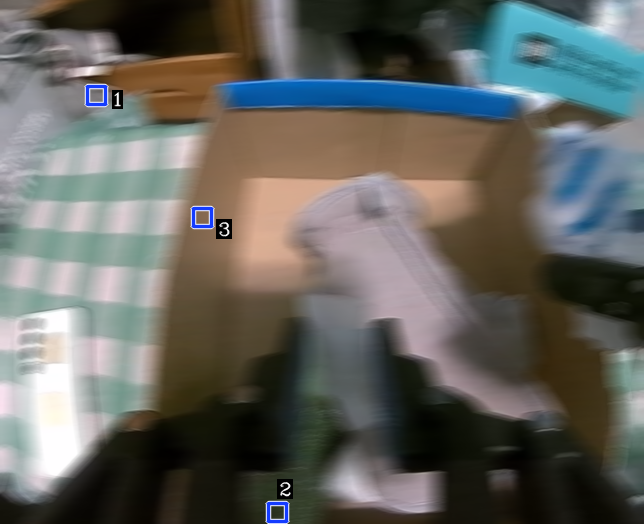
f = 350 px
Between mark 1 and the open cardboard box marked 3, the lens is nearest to the open cardboard box marked 3.
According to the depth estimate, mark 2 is 17.7 centimeters from the camera.
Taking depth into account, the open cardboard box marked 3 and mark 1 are 69.1 centimeters apart.
